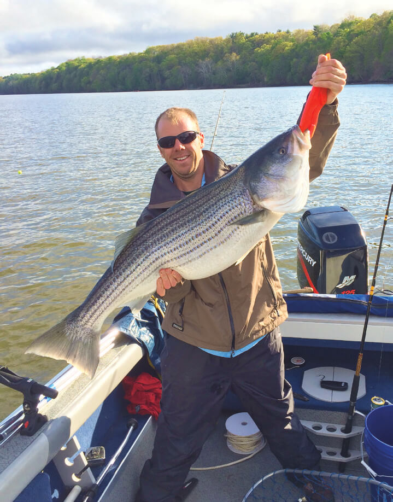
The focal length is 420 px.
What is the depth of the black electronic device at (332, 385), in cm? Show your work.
Endpoints: (320, 384), (348, 387)
True span ≈ 24.7 cm
Span in the image = √((348 − 320)² + (387 − 384)²) = 28 px
Depth = focal length × true span / span in the image = 420 × 24.7 / 28 = 370.5 cm
